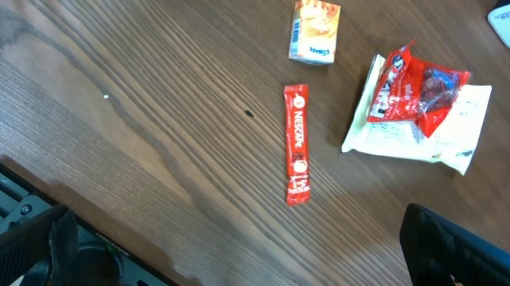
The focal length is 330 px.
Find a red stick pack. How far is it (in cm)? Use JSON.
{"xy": [297, 92], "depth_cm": 41.3}
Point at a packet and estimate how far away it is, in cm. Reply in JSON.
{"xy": [420, 85], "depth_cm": 39.4}
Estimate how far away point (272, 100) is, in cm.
41.4
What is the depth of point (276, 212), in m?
0.423
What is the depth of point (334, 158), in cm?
44.5
